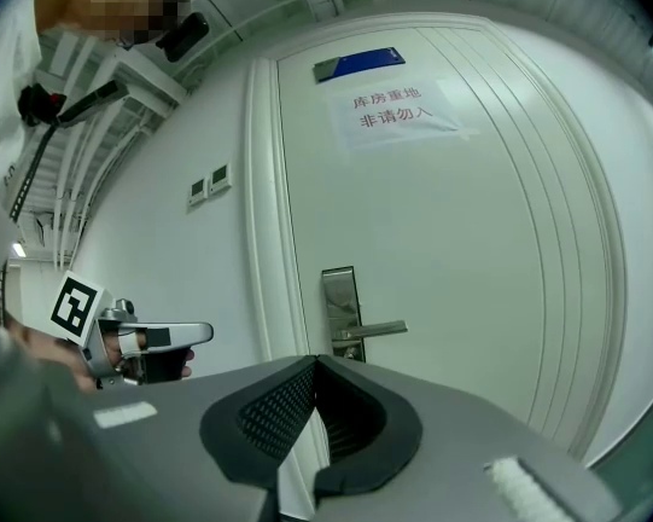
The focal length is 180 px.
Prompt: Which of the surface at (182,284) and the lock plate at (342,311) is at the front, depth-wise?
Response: the lock plate at (342,311)

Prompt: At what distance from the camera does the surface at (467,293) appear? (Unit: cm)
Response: 30.8 centimeters

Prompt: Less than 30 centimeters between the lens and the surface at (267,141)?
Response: no

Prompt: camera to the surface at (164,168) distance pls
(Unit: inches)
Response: 24.2 inches

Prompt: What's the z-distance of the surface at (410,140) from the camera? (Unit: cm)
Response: 35.4 centimeters

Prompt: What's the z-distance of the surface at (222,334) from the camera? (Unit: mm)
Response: 456 millimeters

